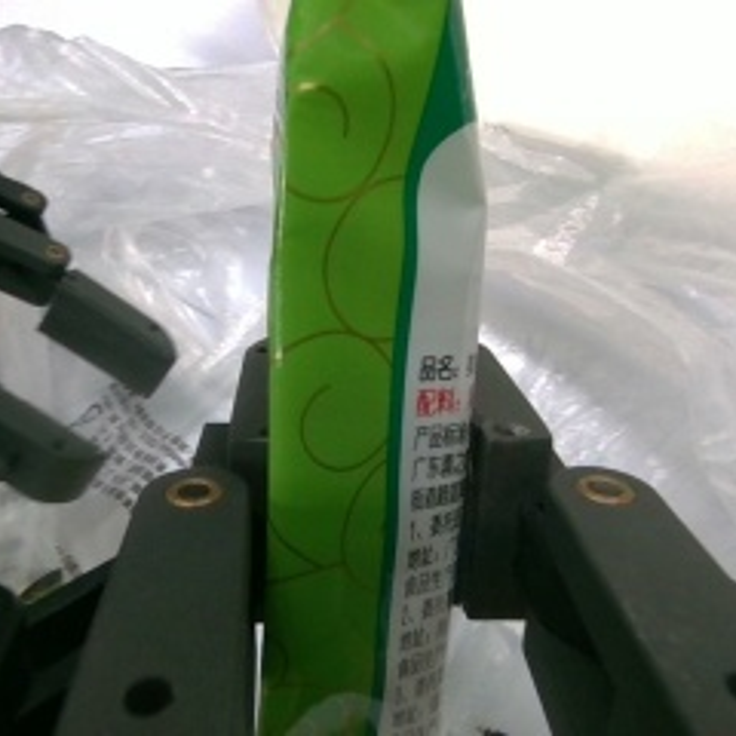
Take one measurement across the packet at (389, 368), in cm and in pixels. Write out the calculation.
True span: about 2.3 cm
Edges: (272, 364), (474, 372)
Apparent span = sqrt((474 - 272)^2 + (372 - 364)^2) = 202 px
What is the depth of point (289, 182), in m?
0.067
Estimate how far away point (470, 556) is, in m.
0.082
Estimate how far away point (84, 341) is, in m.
0.201
